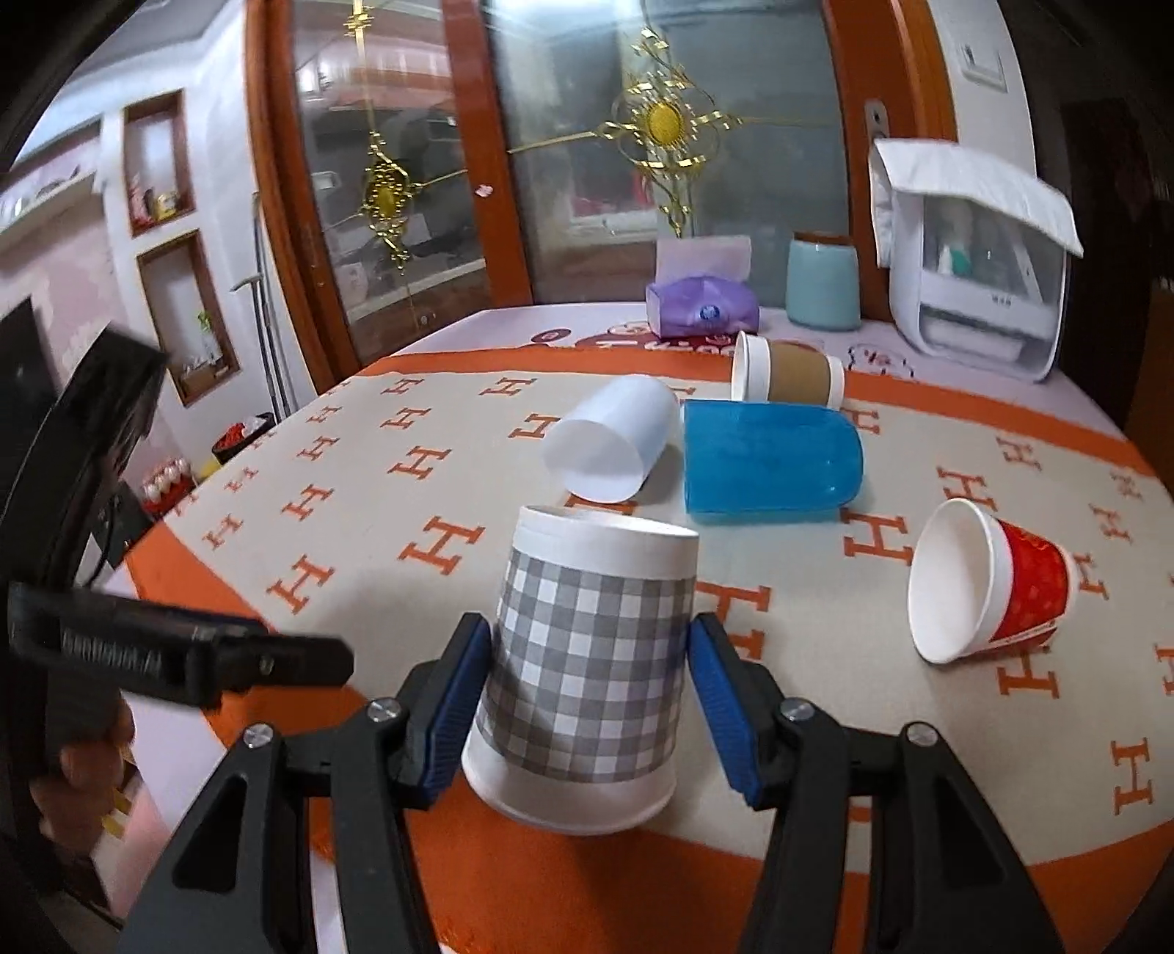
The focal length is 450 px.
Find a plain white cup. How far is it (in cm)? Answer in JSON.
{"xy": [605, 448], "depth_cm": 25.6}
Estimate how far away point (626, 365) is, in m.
0.463
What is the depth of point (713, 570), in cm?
22.2
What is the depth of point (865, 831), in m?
0.105
